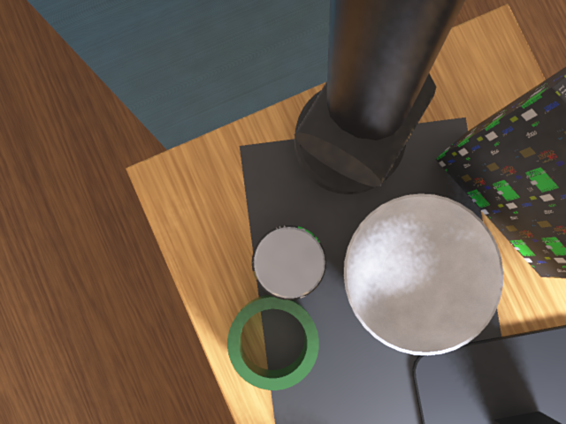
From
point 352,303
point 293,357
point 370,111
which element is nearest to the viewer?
point 370,111

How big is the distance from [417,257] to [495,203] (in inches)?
4.30

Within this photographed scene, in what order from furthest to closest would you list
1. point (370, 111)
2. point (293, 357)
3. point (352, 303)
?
point (293, 357), point (352, 303), point (370, 111)

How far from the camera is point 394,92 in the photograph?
1.275 ft

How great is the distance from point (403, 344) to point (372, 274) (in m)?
0.09

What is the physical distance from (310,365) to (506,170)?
29.1 centimetres

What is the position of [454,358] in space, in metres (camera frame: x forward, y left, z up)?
(0.658, -0.202, -0.172)

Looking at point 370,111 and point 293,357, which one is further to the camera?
point 293,357

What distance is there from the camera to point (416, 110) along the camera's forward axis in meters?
0.53

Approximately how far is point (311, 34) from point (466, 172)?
545 mm

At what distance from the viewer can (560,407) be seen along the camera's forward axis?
656mm

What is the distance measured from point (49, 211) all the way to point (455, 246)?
1.08 m

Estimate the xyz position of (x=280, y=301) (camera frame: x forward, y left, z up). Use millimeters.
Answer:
(622, 2, -100)

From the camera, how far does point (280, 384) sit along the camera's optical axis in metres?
0.61

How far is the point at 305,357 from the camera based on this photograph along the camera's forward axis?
61.7 cm

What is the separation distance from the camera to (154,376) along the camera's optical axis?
1.38 meters

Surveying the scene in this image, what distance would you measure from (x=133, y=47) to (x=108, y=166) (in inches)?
26.11

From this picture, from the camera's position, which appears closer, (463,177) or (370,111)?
(370,111)

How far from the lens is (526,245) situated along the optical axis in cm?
64.4

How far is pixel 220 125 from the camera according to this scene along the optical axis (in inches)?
55.62

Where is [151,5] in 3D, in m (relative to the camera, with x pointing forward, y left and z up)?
(0.720, 0.169, 0.266)

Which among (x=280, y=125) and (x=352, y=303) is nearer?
(x=352, y=303)

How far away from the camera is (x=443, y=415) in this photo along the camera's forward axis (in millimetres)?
652
